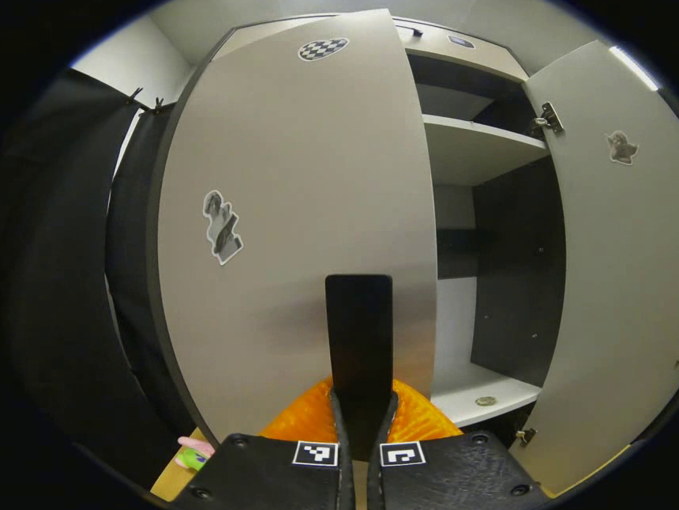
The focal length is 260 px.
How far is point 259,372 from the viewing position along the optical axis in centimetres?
18.0

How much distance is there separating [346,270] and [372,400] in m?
0.103

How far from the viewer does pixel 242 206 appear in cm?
18.2

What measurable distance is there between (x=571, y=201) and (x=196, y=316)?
43.5 centimetres

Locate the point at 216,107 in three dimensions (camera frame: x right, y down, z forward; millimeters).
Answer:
(-122, -160, 183)

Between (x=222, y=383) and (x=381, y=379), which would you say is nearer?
(x=381, y=379)

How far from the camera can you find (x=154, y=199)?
17.5 cm

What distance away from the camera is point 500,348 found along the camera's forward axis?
0.363m

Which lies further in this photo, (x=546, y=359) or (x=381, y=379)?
(x=546, y=359)

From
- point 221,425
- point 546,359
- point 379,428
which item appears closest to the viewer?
point 379,428

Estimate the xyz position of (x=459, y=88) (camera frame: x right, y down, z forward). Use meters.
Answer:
(0.187, -0.318, 0.298)

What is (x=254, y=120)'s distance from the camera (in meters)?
0.183

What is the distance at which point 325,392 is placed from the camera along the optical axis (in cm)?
11.9

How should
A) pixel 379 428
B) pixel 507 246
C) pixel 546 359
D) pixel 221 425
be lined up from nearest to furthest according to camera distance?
1. pixel 379 428
2. pixel 221 425
3. pixel 546 359
4. pixel 507 246

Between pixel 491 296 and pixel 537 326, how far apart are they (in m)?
0.131

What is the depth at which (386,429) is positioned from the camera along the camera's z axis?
79 mm

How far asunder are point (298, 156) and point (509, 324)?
424mm

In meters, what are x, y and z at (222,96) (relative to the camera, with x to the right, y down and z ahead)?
(-0.121, -0.178, 0.183)

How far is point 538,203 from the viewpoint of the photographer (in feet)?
0.919

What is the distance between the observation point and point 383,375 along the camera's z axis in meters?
0.111

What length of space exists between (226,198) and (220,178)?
22 millimetres

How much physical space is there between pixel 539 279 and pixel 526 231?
89 mm

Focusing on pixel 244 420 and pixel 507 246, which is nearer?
pixel 244 420
